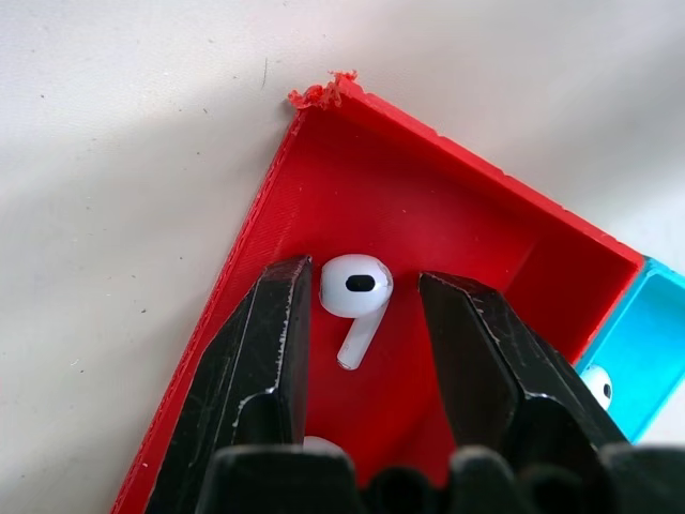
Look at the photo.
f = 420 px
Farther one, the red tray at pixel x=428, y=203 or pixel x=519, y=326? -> That would be the red tray at pixel x=428, y=203.
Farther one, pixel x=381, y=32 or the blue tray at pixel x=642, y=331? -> That would be the blue tray at pixel x=642, y=331.
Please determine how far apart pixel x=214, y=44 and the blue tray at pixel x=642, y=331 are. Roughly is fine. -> Roughly 14 centimeters in a straight line.
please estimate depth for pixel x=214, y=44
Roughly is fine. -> 9 centimeters or so.
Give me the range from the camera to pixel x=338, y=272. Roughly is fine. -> Pixel x=338, y=272 sits about 10 centimeters away.
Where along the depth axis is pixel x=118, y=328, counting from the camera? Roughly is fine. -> It's 10 centimeters away.
